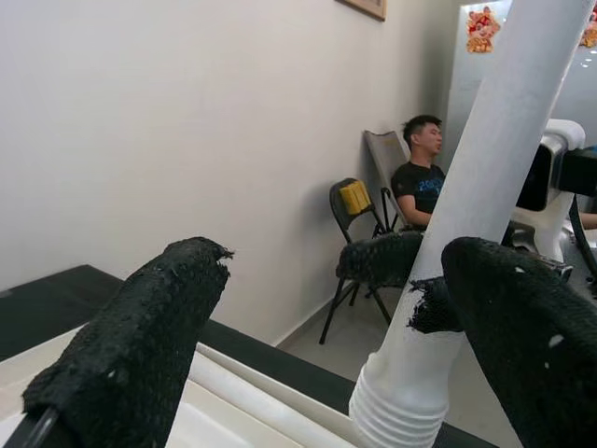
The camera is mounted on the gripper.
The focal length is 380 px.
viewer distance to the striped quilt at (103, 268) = No striped quilt in view.
leg pixel = (485, 187)
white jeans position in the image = White jeans not found.
camera range to point (518, 123) = 161 mm.
